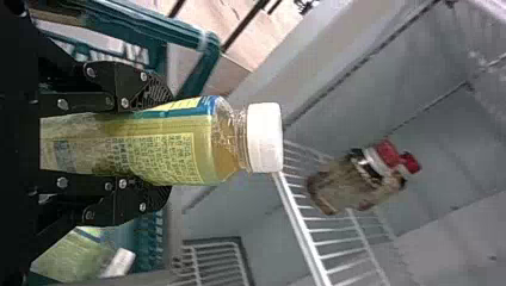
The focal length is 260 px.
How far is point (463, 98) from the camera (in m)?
0.506
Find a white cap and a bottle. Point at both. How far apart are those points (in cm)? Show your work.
White cap: pixel (264, 128), depth ≈ 14.1 cm
Bottle: pixel (185, 142), depth ≈ 14.0 cm
Gap in the image plane ≈ 4.3 cm
Depth gap = 14.1 − 14.0 = 0.1 cm
Straight-line distance = √(gap in the image plane² + depth gap²) = √(4.3² + 0.1²) = 4.3 cm
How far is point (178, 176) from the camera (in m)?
0.151
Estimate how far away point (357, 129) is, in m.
0.511
